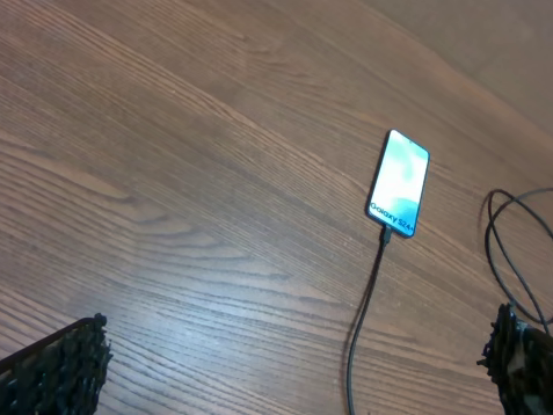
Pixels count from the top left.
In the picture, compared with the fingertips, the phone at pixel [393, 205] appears higher.
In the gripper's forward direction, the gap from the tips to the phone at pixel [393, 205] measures 0.38 meters.
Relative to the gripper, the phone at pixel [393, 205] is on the right.
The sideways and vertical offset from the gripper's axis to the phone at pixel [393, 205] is 0.14 meters to the right and 0.15 meters down.
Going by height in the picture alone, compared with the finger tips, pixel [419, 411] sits lower.
